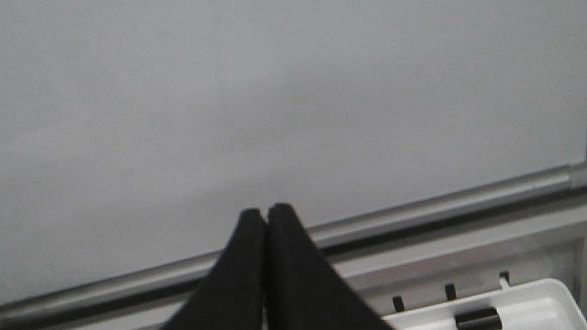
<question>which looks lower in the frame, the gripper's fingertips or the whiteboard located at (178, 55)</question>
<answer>the gripper's fingertips</answer>
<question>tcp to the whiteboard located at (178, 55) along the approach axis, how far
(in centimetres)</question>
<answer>13.5</answer>
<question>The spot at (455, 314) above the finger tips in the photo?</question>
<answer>no</answer>
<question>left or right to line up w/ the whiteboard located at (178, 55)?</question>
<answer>left</answer>
